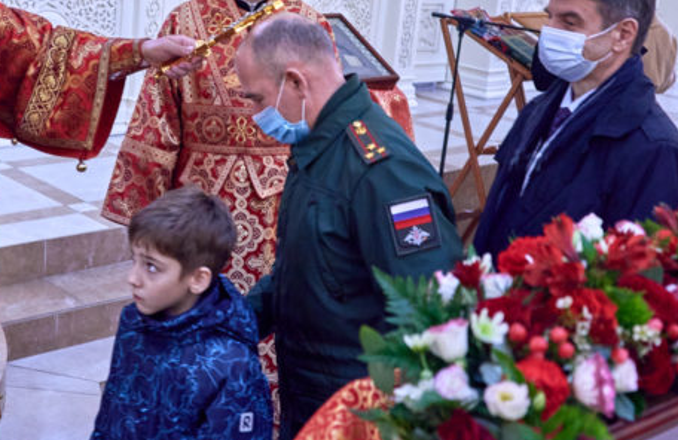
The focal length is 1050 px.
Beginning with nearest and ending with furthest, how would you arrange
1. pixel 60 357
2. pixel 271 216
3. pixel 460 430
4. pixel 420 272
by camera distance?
1. pixel 460 430
2. pixel 420 272
3. pixel 271 216
4. pixel 60 357

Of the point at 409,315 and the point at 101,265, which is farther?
the point at 101,265

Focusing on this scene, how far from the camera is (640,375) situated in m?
1.41

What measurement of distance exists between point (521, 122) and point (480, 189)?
150 inches

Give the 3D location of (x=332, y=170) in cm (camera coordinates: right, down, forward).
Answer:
(-2, -11, 222)

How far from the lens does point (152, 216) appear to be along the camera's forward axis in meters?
2.19

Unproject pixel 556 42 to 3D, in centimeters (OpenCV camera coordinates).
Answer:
(56, -46, 279)

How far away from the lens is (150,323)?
224 centimetres

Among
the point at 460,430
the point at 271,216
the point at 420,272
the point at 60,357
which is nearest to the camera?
the point at 460,430

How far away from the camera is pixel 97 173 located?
6198 millimetres

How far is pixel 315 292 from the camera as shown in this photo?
7.44 ft

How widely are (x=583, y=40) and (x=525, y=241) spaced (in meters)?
1.32

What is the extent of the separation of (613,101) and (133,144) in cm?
153

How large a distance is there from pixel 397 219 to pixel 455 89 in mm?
4674

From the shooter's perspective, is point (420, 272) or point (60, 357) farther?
point (60, 357)

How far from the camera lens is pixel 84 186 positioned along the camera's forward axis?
590 cm

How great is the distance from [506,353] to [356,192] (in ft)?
2.97

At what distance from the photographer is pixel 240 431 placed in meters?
2.19

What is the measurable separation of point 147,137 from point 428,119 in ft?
19.1

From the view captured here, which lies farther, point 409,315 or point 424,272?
point 424,272

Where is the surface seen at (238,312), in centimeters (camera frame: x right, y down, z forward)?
(-22, 20, 228)

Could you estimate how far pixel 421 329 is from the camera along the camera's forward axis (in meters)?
1.40

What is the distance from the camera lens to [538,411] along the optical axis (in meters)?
1.27
